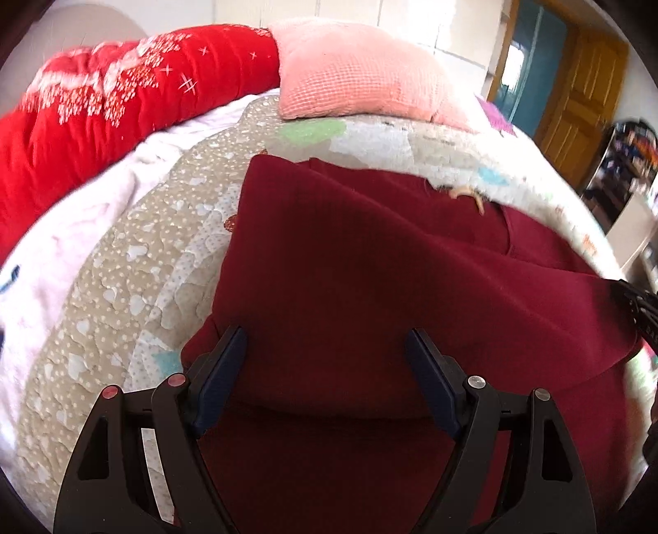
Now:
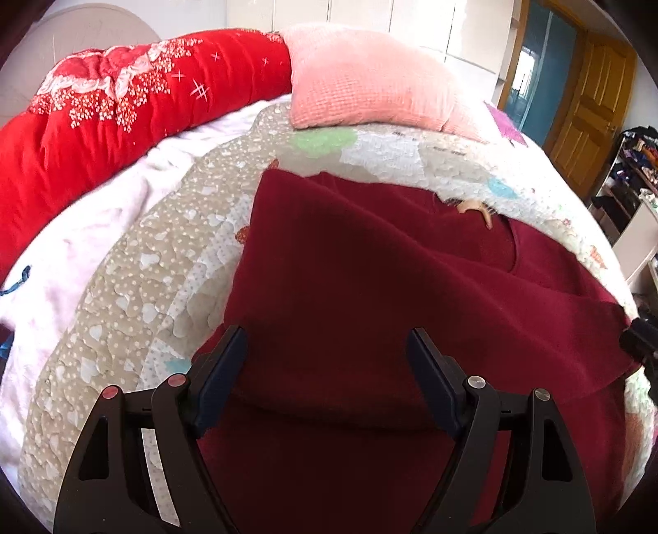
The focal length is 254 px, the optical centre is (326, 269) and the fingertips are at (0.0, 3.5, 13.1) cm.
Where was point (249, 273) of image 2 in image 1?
[240, 263]
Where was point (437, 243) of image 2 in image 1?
[432, 228]
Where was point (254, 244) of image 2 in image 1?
[244, 232]
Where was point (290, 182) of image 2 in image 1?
[281, 168]
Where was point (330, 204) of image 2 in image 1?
[322, 189]
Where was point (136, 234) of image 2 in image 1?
[123, 226]
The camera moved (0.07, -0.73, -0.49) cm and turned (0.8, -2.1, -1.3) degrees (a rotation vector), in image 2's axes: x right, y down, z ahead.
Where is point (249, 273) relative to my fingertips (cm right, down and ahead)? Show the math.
In image 1: (240, 263)
Lens distortion: too large to triangulate
Estimated depth: about 14.3 cm
Right of the camera = (x - centre x) * depth / focal length = (249 - 326) * 14.3 / 254 = -4.3 cm
Down from the camera = (y - centre y) * depth / focal length = (273 - 269) * 14.3 / 254 = 0.2 cm
Offset = (right, down, depth) - fingertips = (-4.3, 0.2, 14.3) - (0.0, 3.5, 13.1) = (-4.3, -3.3, 1.2) cm
Between the fingers? no
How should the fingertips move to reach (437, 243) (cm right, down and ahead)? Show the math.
In image 1: (432, 228)
Lens distortion: too large to triangulate
Estimated depth: about 18.3 cm
Right of the camera: about 8.7 cm
Down from the camera: about -2.0 cm
Offset = (right, down, depth) - fingertips = (8.7, -2.0, 18.3) - (0.0, 3.5, 13.1) = (8.7, -5.5, 5.2) cm
Between the fingers? no
